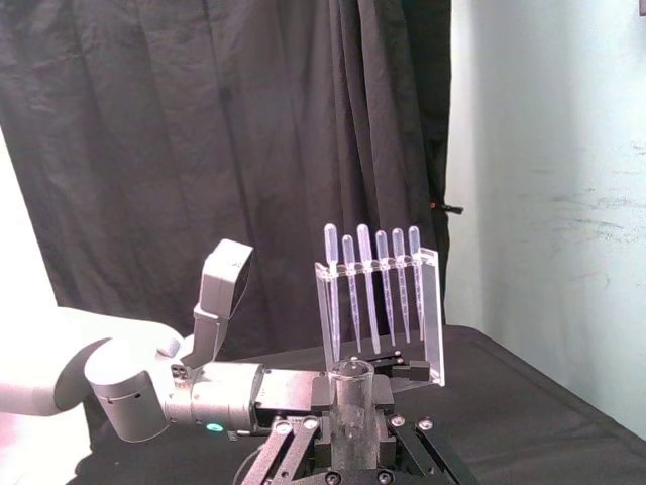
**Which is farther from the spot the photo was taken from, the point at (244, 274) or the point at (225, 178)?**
The point at (225, 178).

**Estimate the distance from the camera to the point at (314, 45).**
43.1 inches.

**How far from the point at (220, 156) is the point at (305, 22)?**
17.4 inches.

